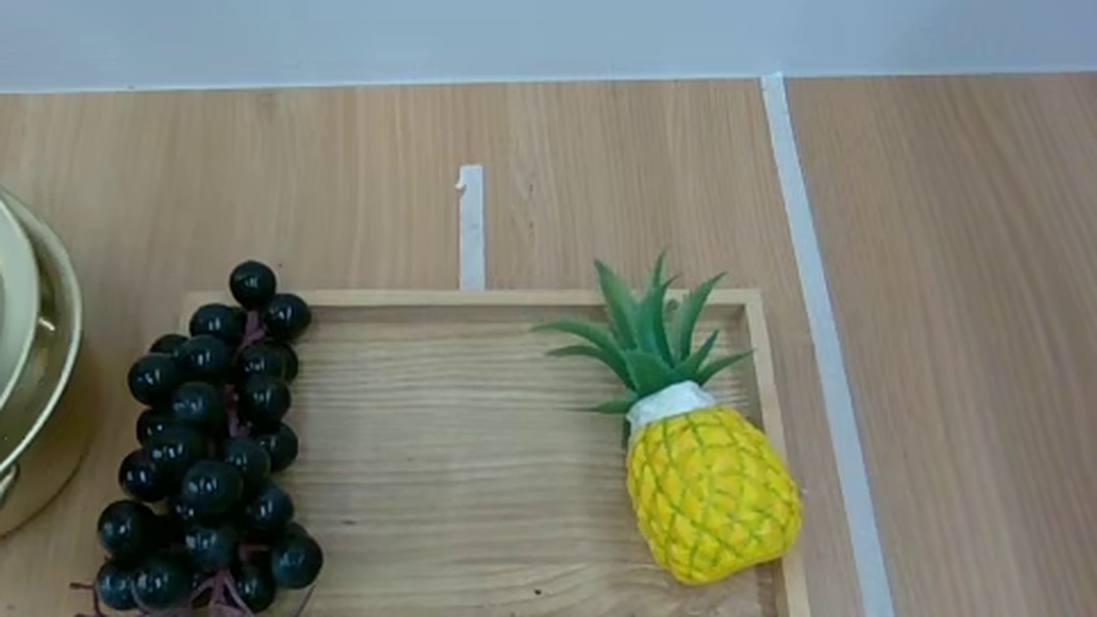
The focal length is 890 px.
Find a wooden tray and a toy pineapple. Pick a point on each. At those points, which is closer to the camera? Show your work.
Wooden tray: pixel (458, 490), depth ≈ 37.5 cm
Toy pineapple: pixel (715, 495), depth ≈ 31.3 cm
Depths: 31.3 < 37.5
Closer: toy pineapple
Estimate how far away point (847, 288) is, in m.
0.422
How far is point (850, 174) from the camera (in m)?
0.450
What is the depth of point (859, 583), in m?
0.363
